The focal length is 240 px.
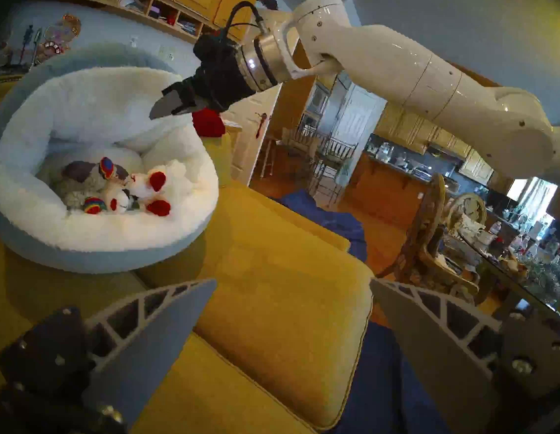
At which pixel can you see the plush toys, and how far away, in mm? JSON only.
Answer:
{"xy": [115, 190], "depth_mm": 342}

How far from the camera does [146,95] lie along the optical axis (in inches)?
15.63

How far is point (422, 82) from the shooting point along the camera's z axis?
10.53 inches

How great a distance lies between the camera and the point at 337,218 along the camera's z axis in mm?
2992

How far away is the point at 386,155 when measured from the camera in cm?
406.7

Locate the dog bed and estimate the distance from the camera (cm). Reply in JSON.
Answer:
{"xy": [90, 254], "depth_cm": 28.2}

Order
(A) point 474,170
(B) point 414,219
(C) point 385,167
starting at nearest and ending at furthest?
(B) point 414,219 < (C) point 385,167 < (A) point 474,170

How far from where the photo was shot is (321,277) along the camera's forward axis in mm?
621

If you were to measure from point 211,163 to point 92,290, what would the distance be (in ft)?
1.266

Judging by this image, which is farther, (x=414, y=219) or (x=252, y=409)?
(x=414, y=219)

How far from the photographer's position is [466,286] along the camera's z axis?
121.8 cm

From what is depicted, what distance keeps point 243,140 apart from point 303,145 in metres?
0.980

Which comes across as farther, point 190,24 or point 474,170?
point 474,170

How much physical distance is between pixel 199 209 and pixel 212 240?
13.7cm

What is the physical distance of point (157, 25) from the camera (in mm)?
1623

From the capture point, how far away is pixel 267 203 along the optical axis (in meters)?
1.061

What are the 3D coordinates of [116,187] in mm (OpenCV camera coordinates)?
(-249, -45, 346)

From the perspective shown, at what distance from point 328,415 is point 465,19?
3358 mm

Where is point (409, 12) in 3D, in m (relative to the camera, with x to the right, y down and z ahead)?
(1.510, -2.425, 2.306)
